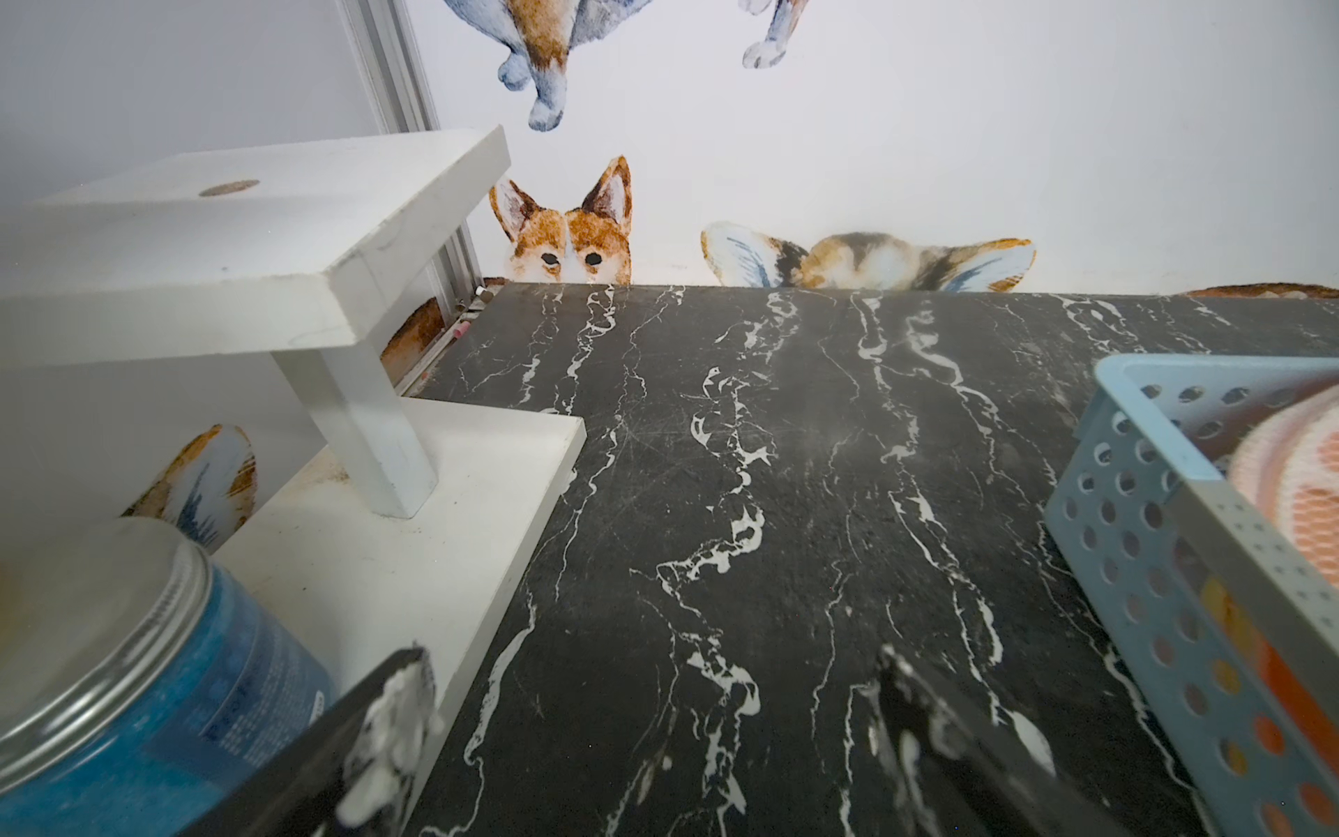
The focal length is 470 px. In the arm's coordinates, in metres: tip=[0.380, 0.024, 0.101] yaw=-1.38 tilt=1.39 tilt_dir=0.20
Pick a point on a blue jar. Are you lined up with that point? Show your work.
Blue jar: at (146, 666)
Going straight down, the gripper lands at: (669, 823)
Gap right in the picture: about -0.117 m
Gap up in the picture: about 0.007 m
Picture right, in the arm's axes = (cos(yaw), sin(yaw)) = (cos(-1.38), sin(-1.38)) = (0.190, -0.982)
Picture up, in the arm's axes = (-sin(yaw), cos(yaw)) = (0.982, 0.190)
Move = gap right * picture right + gap up * picture up = -0.117 * (0.190, -0.982) + 0.007 * (0.982, 0.190) = (-0.015, 0.116) m
Target = tip + move = (0.380, 0.024) + (-0.015, 0.116) = (0.365, 0.140) m
Length of the move = sqrt((-0.015)^2 + 0.116^2) = 0.117 m
Lined up (within 0.02 m)? 0.117 >= 0.02, so no
